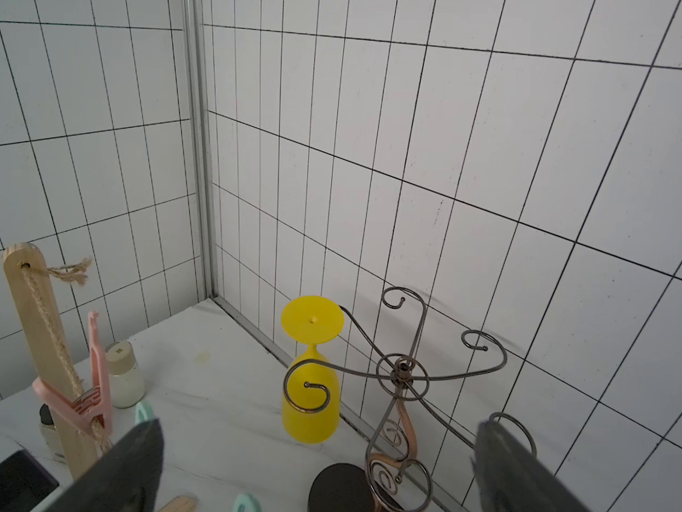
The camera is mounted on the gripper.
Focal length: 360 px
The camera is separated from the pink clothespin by 21 cm.
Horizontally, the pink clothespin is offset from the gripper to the left.
